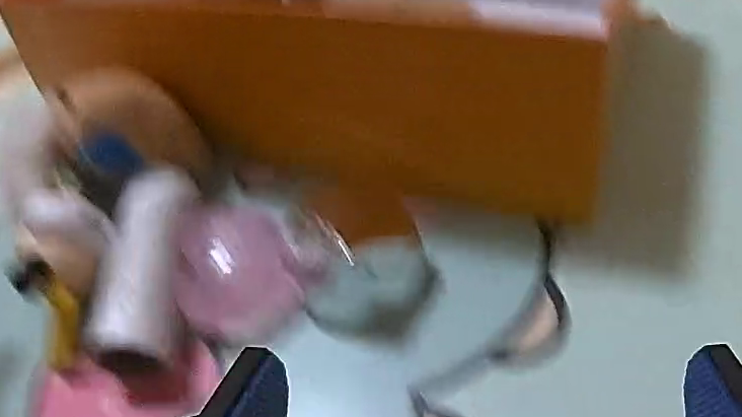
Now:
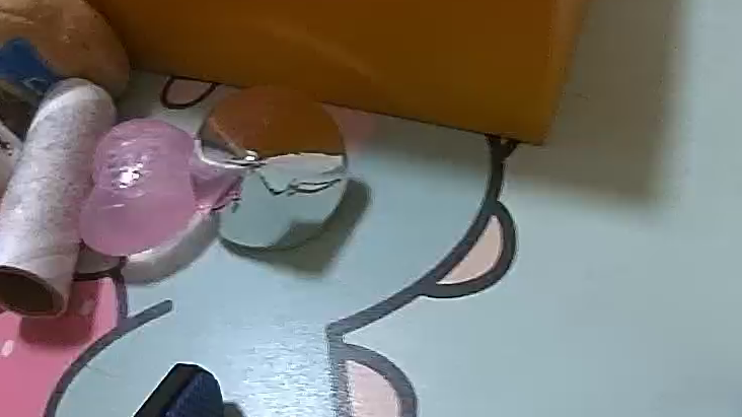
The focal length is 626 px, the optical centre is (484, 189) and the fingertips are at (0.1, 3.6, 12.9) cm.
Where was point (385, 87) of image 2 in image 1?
[447, 179]
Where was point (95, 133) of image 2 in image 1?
[184, 217]
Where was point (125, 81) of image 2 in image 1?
[206, 167]
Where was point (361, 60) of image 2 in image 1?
[425, 156]
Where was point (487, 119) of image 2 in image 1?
[539, 208]
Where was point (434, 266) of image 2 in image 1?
[497, 337]
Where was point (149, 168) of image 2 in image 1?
[242, 254]
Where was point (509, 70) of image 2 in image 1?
[562, 174]
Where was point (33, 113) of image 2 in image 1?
[119, 193]
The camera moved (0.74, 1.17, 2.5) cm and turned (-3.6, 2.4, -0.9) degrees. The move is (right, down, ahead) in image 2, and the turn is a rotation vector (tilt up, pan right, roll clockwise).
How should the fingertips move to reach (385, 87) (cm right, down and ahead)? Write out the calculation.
Same point in image 1: (447, 179)
Lens distortion: small
Corrected for the turn = (447, 179) rotated by (3.6, -2.4, 0.9) degrees = (421, 139)
Parallax in y = 139 - 87 = 52 px
Pixels from centre = 139 - 189 = -50 px
Depth = (focal length * move down - pixels from centre * move ahead) / parallax = (626 * 1.17 - (-50) * 2.5) / 52 = (732.42 - (-125)) / 52 = 857.42 / 52 = 16.5 cm
Right of the camera = (x - centre x) * depth / focal length = (385 - 484) * 16.5 / 626 = -2.6 cm
Down from the camera = (y - centre y) * depth / focal length = (87 - 189) * 16.5 / 626 = -2.7 cm
Offset = (right, down, depth) - fingertips = (-2.6, -2.7, 16.5) - (0.1, 3.6, 12.9) = (-2.7, -6.3, 3.6) cm
Is that point where the fingertips would close? no
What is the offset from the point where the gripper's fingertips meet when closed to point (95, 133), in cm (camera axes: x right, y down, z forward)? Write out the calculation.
Same point in image 1: (184, 217)
Lens distortion: too large to triangulate
Estimated depth: about 14.0 cm
Right of the camera: about -10.1 cm
Down from the camera: about -1.5 cm
Offset = (right, down, depth) - fingertips = (-10.1, -1.5, 14.0) - (0.1, 3.6, 12.9) = (-10.2, -5.1, 1.1) cm
Is that point where the fingertips would close? no
